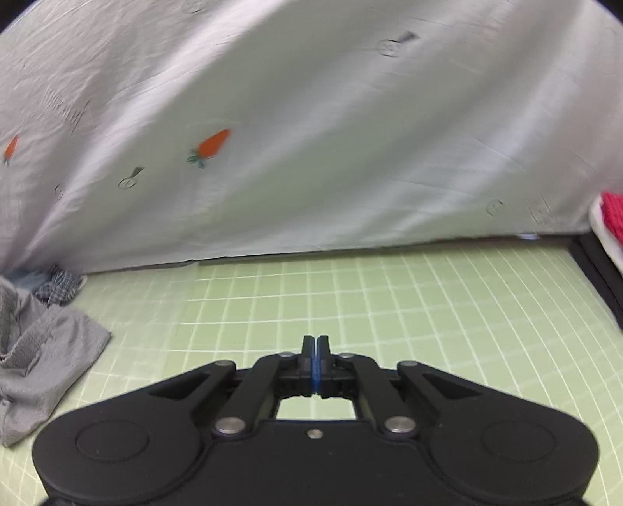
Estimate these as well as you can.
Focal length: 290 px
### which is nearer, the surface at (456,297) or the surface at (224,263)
surface at (456,297)

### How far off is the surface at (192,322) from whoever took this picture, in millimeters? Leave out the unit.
343

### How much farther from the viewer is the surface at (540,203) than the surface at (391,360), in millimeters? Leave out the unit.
110

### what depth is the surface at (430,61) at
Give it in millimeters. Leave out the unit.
285

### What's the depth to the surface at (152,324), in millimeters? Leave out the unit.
342

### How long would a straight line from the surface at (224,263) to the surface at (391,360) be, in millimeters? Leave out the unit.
293

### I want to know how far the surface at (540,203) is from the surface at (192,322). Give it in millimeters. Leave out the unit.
594

